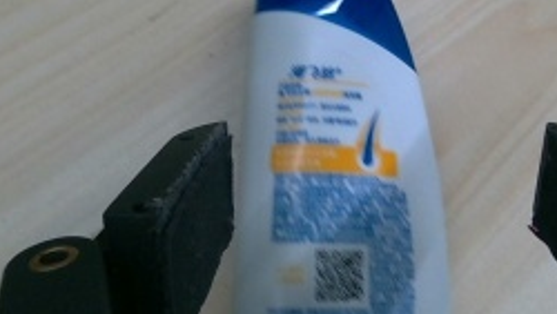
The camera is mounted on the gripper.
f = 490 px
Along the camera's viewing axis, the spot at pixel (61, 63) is 18.1 centimetres out.
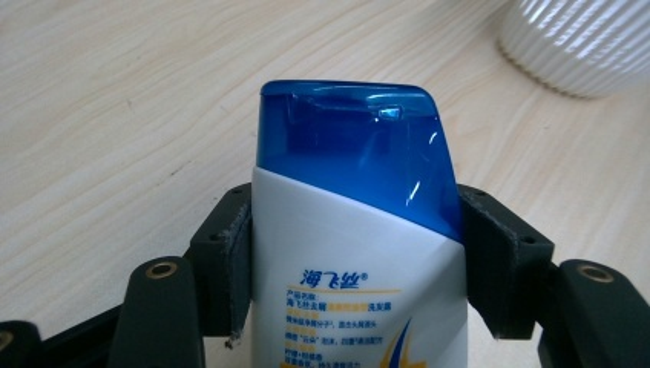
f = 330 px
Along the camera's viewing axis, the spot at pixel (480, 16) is 26.9 centimetres out.
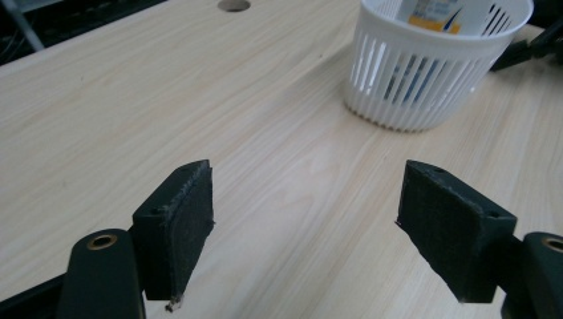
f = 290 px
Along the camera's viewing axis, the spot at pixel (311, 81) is 32.3 centimetres out.
